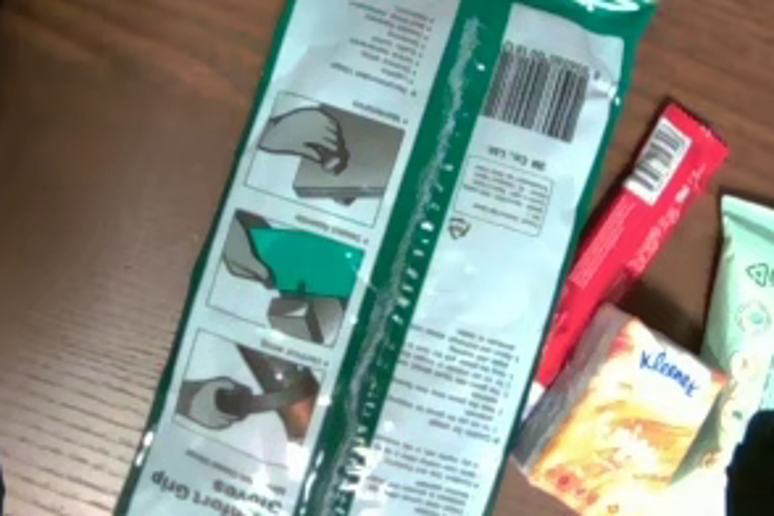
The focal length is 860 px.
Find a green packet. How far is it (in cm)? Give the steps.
Pixel: (446, 77)
Opposite edges: (204, 252), (532, 359)
Span in the image = sqrt((532 - 204)**2 + (359 - 252)**2) = 345 px
Real span ~ 13.0 cm
Depth = focal length * real span / span in the image = 860 * 13.0 / 345 = 32.4 cm
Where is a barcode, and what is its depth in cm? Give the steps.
Pixel: (541, 85)
Opposite edges: (495, 77), (580, 105)
Span in the image = sqrt((580 - 495)**2 + (105 - 77)**2) = 89 px
Real span ~ 3.4 cm
Depth = focal length * real span / span in the image = 860 * 3.4 / 89 = 32.9 cm
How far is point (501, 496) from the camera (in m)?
0.35
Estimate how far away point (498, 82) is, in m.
0.33
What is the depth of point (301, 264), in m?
0.32
